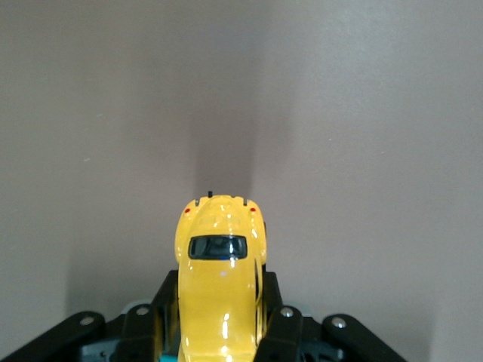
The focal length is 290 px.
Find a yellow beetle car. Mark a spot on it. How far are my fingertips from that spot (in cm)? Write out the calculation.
Where the fingertips would meet: pixel (224, 288), depth ~ 16.4 cm
Yellow beetle car: pixel (220, 239), depth ~ 13.0 cm
Forward = object depth - fingertip depth = 13.0 - 16.4 = -3.4 cm
Right of the fingertips ~ 0.1 cm
Down from the fingertips ~ -3.4 cm
Total distance = sqrt(forward**2 + right**2 + down**2) = sqrt((-3.4)**2 + 0.1**2 + (-3.4)**2) = 4.8 cm
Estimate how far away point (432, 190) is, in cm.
24.2
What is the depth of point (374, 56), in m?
0.239
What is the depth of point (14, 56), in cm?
26.3
